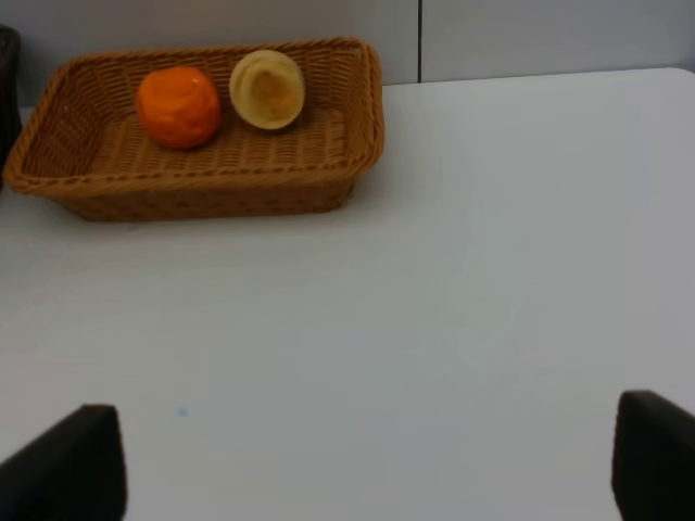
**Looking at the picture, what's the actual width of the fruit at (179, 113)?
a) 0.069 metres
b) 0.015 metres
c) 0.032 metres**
a)

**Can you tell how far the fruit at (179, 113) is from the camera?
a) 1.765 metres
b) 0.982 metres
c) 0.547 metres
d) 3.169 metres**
c)

